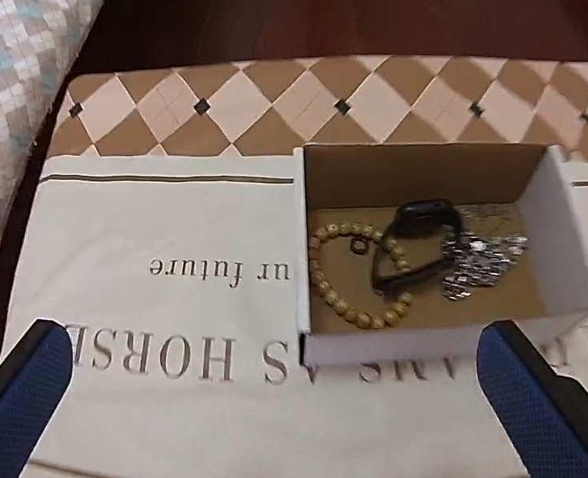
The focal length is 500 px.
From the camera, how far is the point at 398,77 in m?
0.430

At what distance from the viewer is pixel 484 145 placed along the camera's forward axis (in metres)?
0.309

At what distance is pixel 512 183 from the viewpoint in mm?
345

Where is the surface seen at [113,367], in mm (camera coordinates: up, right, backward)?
(-89, -119, -309)

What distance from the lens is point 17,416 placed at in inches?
3.23

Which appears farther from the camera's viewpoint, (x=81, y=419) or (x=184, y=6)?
(x=184, y=6)

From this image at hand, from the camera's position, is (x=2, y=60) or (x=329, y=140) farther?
(x=2, y=60)

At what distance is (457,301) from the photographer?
331 millimetres

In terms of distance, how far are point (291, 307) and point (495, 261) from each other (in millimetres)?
151

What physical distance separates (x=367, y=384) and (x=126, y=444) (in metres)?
0.158

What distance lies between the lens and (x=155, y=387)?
0.304m

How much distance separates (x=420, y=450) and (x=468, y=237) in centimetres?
15.7

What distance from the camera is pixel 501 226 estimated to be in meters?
0.358

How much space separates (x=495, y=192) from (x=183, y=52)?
3.109ft

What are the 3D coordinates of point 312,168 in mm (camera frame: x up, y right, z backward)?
(46, 13, -323)

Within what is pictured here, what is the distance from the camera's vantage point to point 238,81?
42.8cm

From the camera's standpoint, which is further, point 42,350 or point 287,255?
point 287,255

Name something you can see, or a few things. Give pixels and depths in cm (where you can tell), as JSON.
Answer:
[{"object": "white cardboard box", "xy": [567, 237], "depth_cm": 29.1}, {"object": "silver chain", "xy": [478, 261]}, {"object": "small dark ring", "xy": [358, 247]}, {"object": "black watch band", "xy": [418, 241]}, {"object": "wooden bead bracelet", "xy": [333, 277]}]
